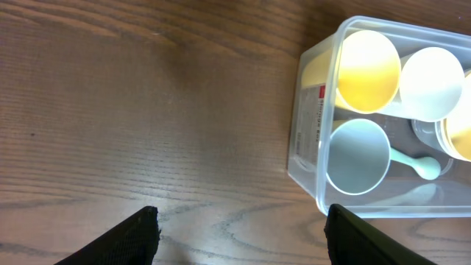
To face the yellow cup seen at <370, 61> head-on, the hand should translate 13 centimeters to the right and 3 centimeters up.
To be level with the container seen at <408, 196>, the gripper must still advance 18 centimeters.
The left/right displacement of the spoon seen at <425, 165> relative to the tool tip is 28 centimeters to the right.
For the fingers to line up with the container seen at <408, 196>, the hand should shift 23 centimeters to the right.
The remaining forward travel before the fingers are even with the spoon seen at <425, 165> is 23 centimeters.
